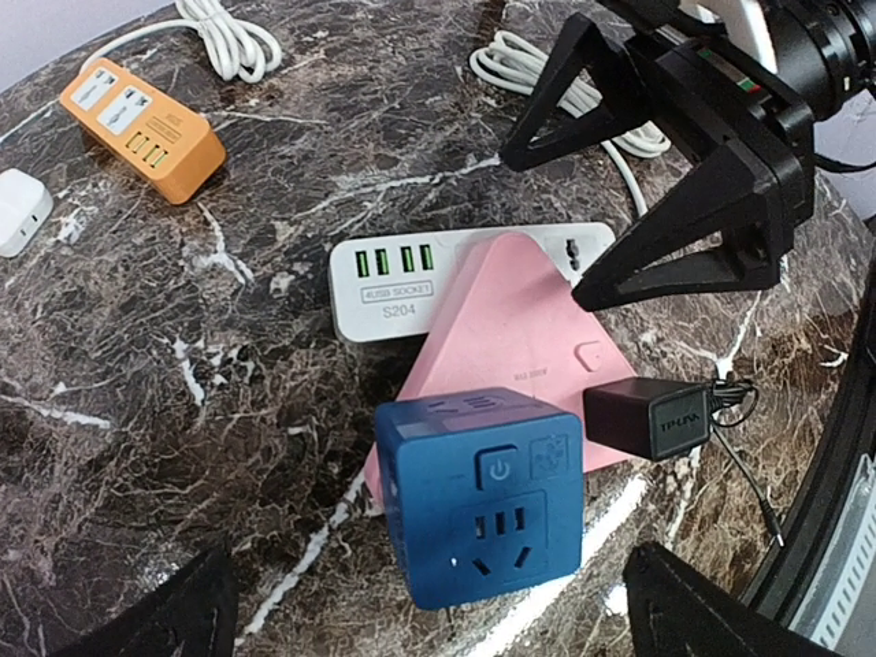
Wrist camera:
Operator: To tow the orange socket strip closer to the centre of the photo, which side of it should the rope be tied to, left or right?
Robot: right
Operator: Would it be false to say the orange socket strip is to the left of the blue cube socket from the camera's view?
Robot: no
